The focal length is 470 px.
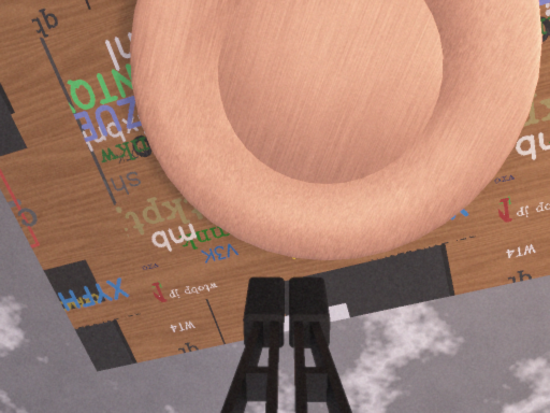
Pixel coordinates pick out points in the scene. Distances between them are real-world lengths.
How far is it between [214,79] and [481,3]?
162 mm

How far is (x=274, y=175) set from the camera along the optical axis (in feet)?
1.035

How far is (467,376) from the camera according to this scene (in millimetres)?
374

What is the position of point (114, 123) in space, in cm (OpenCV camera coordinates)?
(-10.8, -5.6, 31.4)

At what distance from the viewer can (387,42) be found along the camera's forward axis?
0.282m

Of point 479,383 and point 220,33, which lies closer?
point 220,33

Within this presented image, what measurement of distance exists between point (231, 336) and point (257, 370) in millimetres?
307

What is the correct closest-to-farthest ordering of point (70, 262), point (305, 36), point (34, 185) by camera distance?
1. point (305, 36)
2. point (34, 185)
3. point (70, 262)

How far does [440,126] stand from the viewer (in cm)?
29.5

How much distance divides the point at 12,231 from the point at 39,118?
3.68 inches

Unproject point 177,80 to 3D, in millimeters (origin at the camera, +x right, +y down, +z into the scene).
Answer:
(-60, -78, 290)

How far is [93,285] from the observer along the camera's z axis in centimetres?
36.2

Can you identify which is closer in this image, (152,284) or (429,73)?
(429,73)

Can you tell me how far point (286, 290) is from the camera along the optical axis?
35.3 centimetres

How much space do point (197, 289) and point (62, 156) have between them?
0.136 metres

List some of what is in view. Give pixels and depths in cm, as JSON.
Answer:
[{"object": "plate", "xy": [333, 112], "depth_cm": 29.9}]

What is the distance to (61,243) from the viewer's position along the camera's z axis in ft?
1.148

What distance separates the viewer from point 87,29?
0.293 metres
